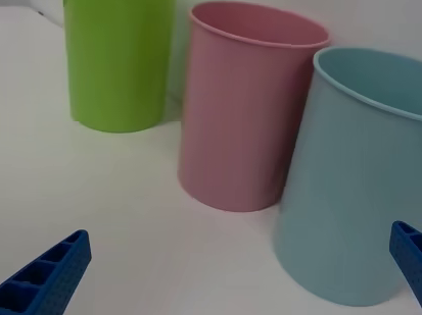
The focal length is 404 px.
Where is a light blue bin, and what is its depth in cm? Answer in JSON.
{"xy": [374, 182], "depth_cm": 32.9}
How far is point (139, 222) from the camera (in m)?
0.451
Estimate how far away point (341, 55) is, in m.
0.413
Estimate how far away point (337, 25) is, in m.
0.488
